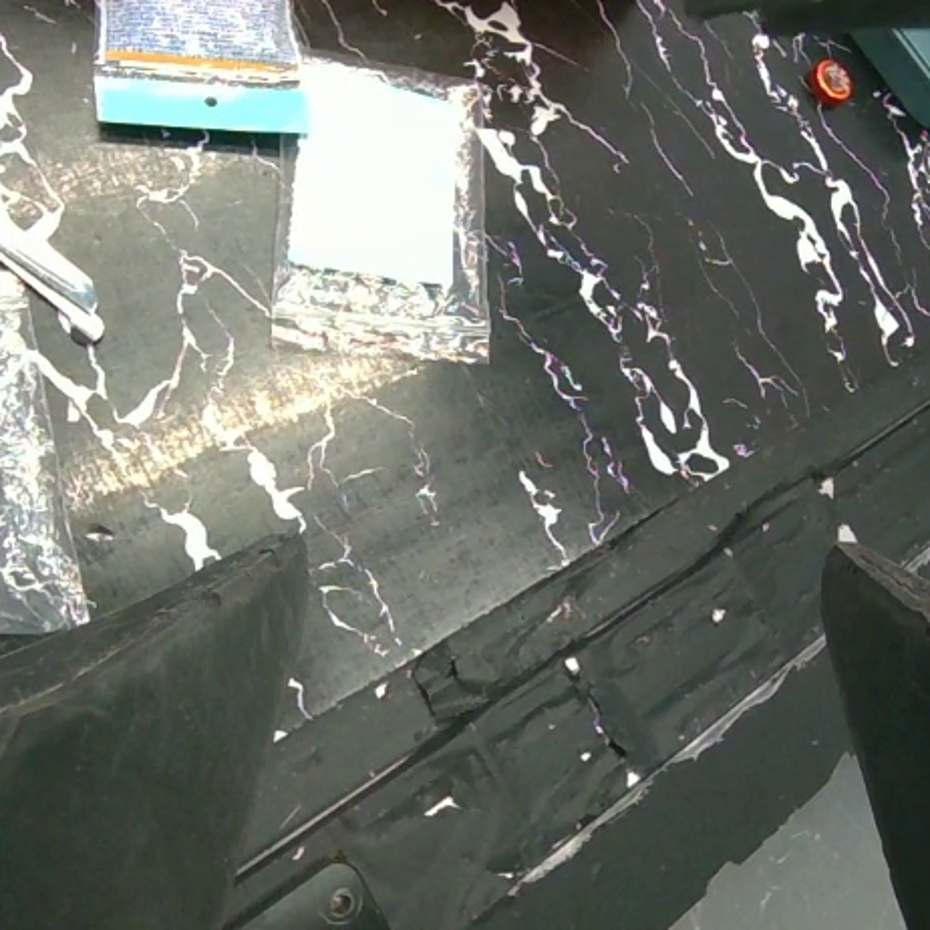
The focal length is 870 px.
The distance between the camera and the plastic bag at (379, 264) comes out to 362 millimeters.
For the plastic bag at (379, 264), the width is 83 millimeters.
